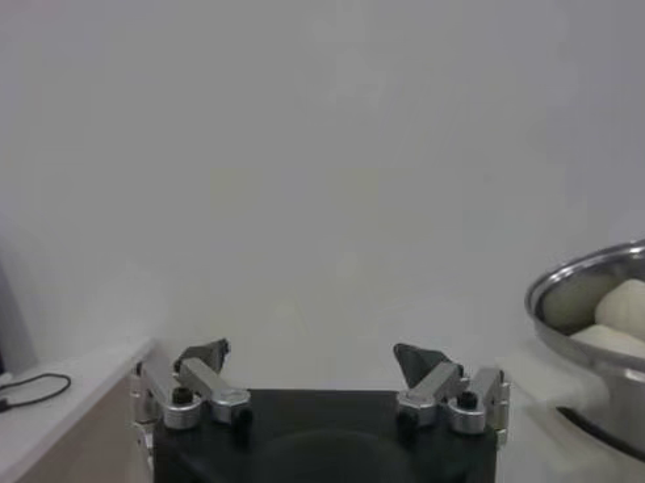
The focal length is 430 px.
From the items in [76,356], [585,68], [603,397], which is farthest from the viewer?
[76,356]

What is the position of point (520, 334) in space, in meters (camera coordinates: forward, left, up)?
(0.687, -0.307, -0.144)

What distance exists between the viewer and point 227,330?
2.314ft

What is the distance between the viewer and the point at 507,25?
62.5cm

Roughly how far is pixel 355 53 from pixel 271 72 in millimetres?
129

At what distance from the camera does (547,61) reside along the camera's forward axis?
24.76 inches

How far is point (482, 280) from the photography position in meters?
0.678

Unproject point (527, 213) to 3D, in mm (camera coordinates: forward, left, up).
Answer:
(661, -304, 42)

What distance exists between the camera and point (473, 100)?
64.4 centimetres

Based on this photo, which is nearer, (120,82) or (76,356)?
(120,82)

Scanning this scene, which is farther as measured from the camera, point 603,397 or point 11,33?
point 11,33

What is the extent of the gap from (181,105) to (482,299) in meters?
0.558

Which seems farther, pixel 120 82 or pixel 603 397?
pixel 120 82

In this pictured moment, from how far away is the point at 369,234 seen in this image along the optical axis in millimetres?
677

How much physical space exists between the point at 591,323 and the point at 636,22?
437mm

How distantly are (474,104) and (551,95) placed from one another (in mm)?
105

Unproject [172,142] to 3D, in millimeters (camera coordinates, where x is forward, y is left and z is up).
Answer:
(673, 238, 157)

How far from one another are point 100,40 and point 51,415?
1.806ft

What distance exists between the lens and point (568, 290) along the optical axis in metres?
0.454

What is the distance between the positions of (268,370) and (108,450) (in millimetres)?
334

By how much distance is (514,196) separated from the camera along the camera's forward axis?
0.659 meters

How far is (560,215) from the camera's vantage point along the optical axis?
658 mm

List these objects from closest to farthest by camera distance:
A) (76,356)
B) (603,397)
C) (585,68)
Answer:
(603,397), (585,68), (76,356)
